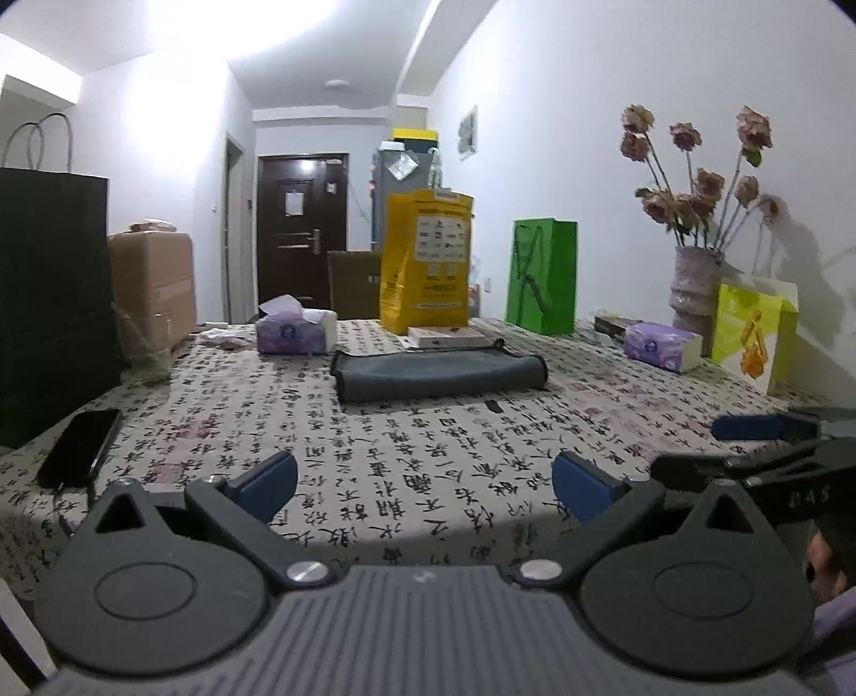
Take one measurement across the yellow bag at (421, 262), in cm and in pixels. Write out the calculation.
Actual span ≈ 19.7 cm
Opposite edges: (382, 261), (468, 264)
Apparent span = √((468 − 382)² + (264 − 261)²) = 86 px
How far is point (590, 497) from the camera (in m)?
0.109
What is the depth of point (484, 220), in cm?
237.5
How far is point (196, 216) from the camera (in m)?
2.631
